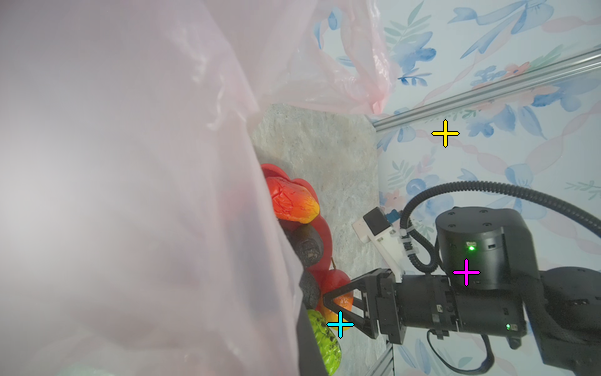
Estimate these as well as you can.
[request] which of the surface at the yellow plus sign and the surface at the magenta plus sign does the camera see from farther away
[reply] surface at the yellow plus sign
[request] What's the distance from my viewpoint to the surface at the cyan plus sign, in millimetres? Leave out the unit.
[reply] 303
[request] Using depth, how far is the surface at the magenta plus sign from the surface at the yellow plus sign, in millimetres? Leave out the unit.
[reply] 660
